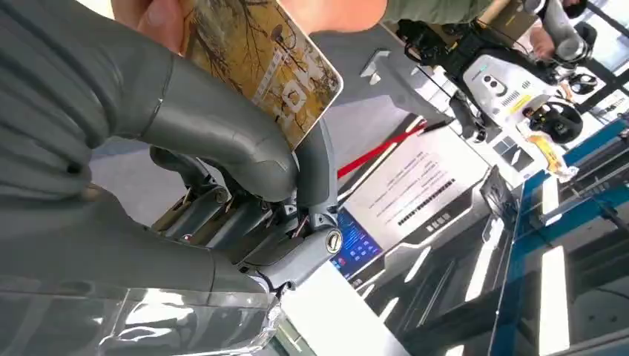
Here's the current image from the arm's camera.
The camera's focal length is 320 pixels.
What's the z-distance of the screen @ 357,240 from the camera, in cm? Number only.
655
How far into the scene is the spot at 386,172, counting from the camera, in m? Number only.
6.40
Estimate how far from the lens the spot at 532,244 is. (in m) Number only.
3.49
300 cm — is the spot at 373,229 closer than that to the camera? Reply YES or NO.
NO
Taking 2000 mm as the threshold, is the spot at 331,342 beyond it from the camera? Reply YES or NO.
YES
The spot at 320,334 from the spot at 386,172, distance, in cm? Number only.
400
